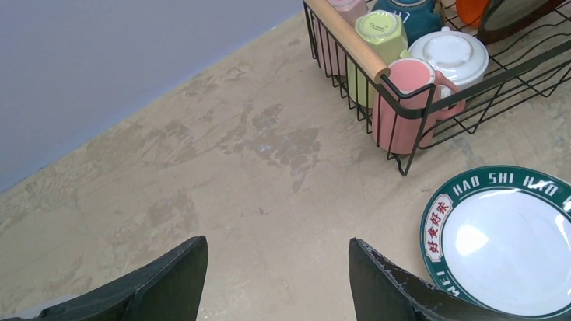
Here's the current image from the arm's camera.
Q1. If the gripper wants to line up with the salmon mug near (414, 73), which way should it move laterally?
A1. right

Q2. To place the plate near (519, 241) at the salmon mug near (414, 73), which direction across the image would it travel, left or right?
A2. left

Q3. in this photo, which way does the dish rack near (537, 61) have to slide to end up at the salmon mug near (414, 73): right or left?
A3. left

Q4. Advancing 20 centimetres: do the gripper fingertips stop short of the dish rack near (537, 61)? True or false?
A4. True

Q5. Relative to the photo, should the dish rack near (537, 61) be pushed down or up so it arrives at the plate near (519, 241)?
A5. down

Q6. For reaching the salmon mug near (414, 73), does the plate near (519, 241) go up or down in the picture?
A6. up

